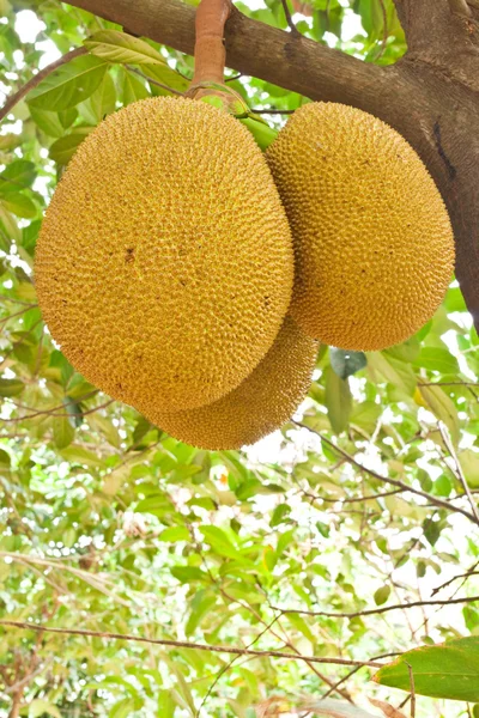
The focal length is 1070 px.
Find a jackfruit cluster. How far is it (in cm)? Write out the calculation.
Location: (236, 259)
Endpoints: (38, 298), (444, 215)
Apparent size = sqrt((444 - 38)**2 + (298 - 215)**2) = 414 px
Physical size ~ 46.7 cm
Depth = focal length * physical size / apparent size = 1070 * 46.7 / 414 = 120.7 cm
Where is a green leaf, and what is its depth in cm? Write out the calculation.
Location: (122, 48)
Endpoints: (85, 40), (164, 59)
Apparent size = sqrt((164 - 85)**2 + (59 - 40)**2) = 81 px
Physical size ~ 10.3 cm
Depth = focal length * physical size / apparent size = 1070 * 10.3 / 81 = 136.1 cm
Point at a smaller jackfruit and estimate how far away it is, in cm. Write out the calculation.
Location: (361, 227)
Endpoints: (327, 103), (389, 345)
Apparent size = sqrt((389 - 327)**2 + (345 - 103)**2) = 250 px
Physical size ~ 29.7 cm
Depth = focal length * physical size / apparent size = 1070 * 29.7 / 250 = 127.1 cm
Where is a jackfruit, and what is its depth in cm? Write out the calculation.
Location: (164, 255)
Endpoints: (159, 408), (171, 99)
Apparent size = sqrt((171 - 159)**2 + (408 - 99)**2) = 309 px
Physical size ~ 33.4 cm
Depth = focal length * physical size / apparent size = 1070 * 33.4 / 309 = 115.7 cm
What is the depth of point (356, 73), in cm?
130.5
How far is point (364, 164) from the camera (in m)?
1.261
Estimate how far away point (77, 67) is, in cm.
151.3
